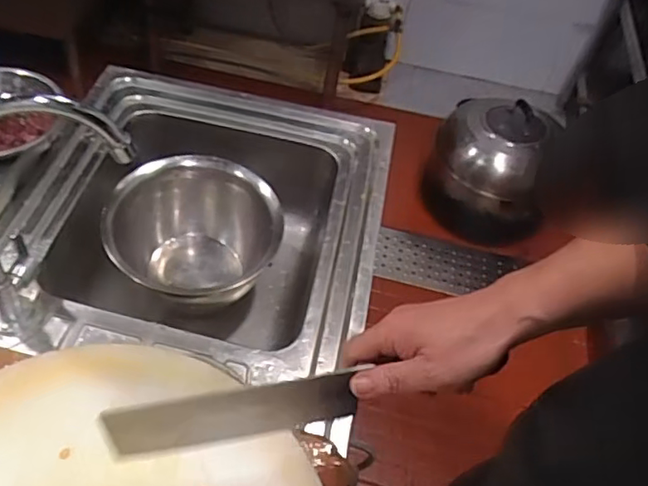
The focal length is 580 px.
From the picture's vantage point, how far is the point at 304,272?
39.62 inches

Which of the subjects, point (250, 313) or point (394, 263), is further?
point (394, 263)

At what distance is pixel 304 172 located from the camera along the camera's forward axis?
3.283ft

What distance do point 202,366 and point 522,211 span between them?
5.098 ft

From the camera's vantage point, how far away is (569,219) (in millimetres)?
1970

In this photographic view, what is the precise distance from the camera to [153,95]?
0.96 m

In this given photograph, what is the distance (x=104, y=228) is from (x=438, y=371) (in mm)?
590

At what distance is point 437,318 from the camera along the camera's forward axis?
435 mm

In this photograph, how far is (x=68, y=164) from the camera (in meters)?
0.83

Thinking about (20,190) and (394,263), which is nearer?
(20,190)

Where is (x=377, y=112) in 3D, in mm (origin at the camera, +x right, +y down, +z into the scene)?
(229, -576, 2610)

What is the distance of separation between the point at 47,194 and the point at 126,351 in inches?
13.63

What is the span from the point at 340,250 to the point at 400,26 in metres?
2.16

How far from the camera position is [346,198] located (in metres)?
0.88

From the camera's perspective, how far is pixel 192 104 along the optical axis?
0.97m

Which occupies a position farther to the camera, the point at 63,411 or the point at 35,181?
the point at 35,181

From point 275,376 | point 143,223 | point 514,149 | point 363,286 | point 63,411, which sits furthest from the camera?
point 514,149

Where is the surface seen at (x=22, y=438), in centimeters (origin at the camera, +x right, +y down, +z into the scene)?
(-27.5, 17.9, 49.6)

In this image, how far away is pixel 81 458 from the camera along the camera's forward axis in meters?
0.50

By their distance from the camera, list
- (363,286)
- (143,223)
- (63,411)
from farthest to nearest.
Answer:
1. (143,223)
2. (363,286)
3. (63,411)

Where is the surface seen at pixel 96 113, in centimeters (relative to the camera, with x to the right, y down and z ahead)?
(-19.4, -11.1, 47.5)

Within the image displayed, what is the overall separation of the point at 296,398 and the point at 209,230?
1.989ft

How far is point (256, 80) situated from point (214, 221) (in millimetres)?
1735
